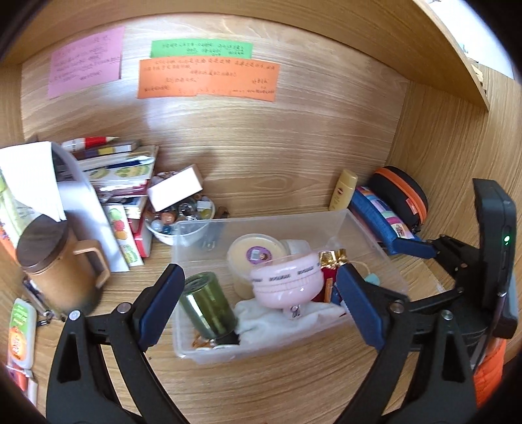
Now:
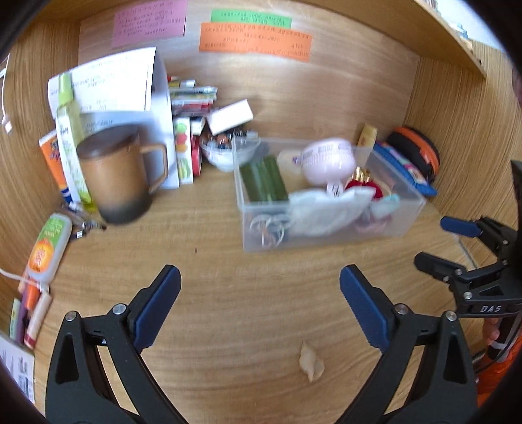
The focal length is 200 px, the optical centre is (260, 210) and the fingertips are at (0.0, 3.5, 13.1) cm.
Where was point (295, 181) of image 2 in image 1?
[249, 285]
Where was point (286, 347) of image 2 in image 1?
out of view
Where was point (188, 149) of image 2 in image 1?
[128, 236]
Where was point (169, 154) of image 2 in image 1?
[108, 245]
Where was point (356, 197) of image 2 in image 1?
[320, 320]
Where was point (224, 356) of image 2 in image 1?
out of view
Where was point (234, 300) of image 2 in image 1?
[192, 410]
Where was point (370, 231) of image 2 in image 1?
[339, 325]
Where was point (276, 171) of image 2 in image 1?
[219, 293]
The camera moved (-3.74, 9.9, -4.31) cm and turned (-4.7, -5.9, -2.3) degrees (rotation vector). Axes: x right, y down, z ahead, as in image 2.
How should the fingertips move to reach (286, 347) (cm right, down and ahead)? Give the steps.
Match in image 1: out of view, so can't triangulate
Estimated depth ≈ 14.6 cm
Right of the camera ≈ 2.3 cm
Down from the camera ≈ 12.0 cm
Offset = (right, down, depth) - fingertips = (2.3, 12.0, 14.6) - (0.0, 3.5, 13.1) = (2.3, 8.5, 1.5) cm
If I closed now, would that point be between the fingertips? no
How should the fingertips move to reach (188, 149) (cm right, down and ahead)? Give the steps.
Match in image 1: (128, 236)
Lens distortion: too large to triangulate
Estimated depth ≈ 27.5 cm
Right of the camera ≈ -10.8 cm
Down from the camera ≈ -9.2 cm
Offset = (right, down, depth) - fingertips = (-10.8, -9.2, 27.5) - (0.0, 3.5, 13.1) = (-10.8, -12.7, 14.4) cm
If I closed now, would that point be between the fingertips? no
